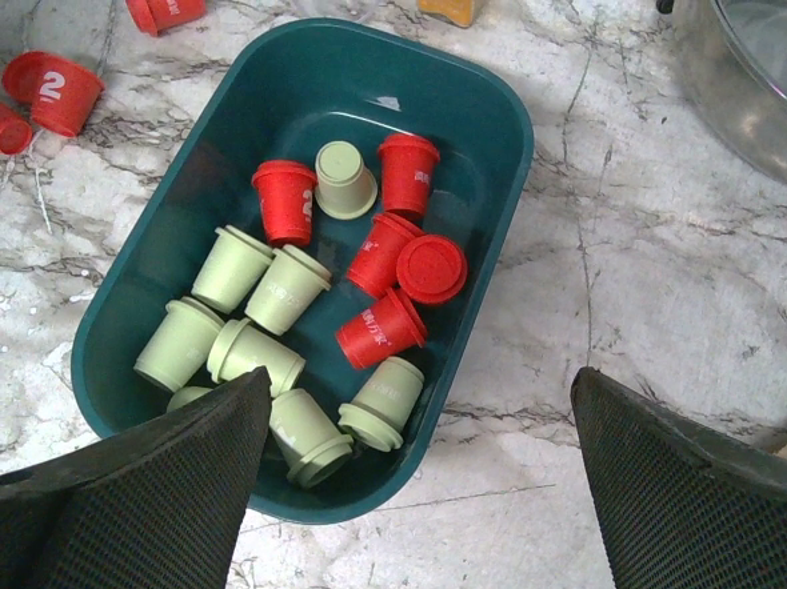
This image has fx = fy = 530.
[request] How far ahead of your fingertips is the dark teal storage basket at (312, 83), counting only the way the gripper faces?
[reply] 23.1 centimetres
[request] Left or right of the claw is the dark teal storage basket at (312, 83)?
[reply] left
